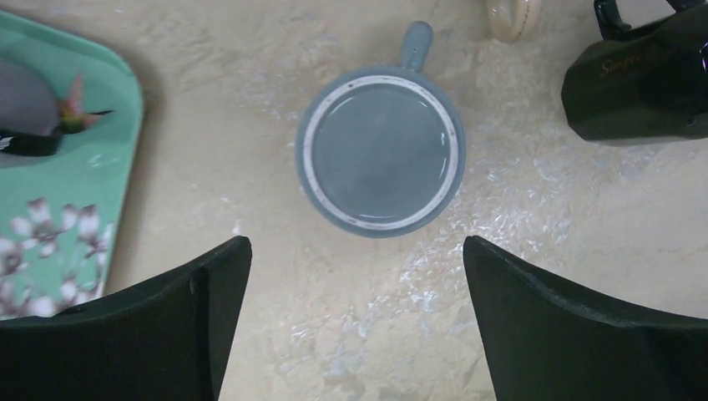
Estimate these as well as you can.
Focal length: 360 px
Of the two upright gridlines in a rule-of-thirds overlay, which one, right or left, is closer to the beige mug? right
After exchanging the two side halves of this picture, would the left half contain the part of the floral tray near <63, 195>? no
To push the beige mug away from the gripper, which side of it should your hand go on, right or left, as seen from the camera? left
